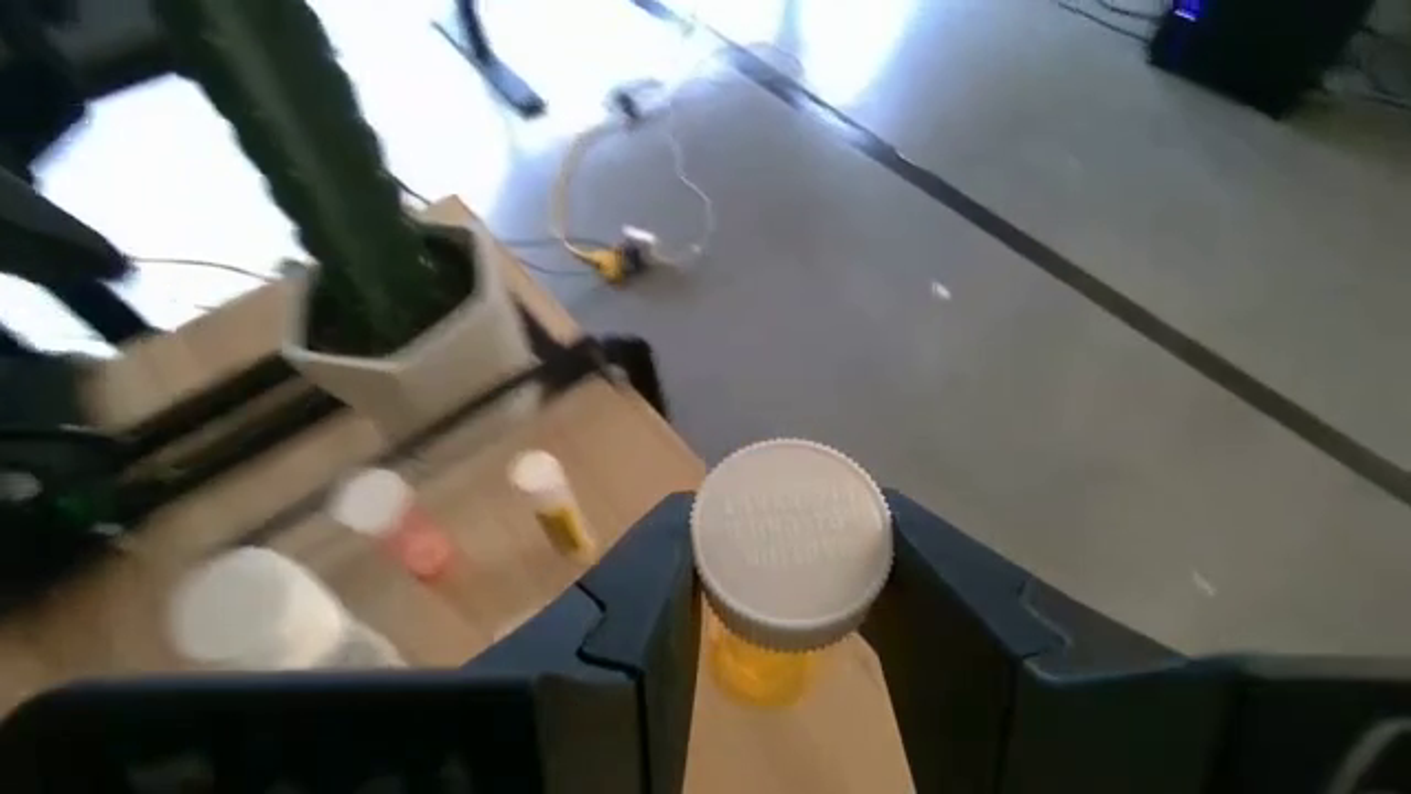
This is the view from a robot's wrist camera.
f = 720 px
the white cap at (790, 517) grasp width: 25 mm
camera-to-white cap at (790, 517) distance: 90 mm
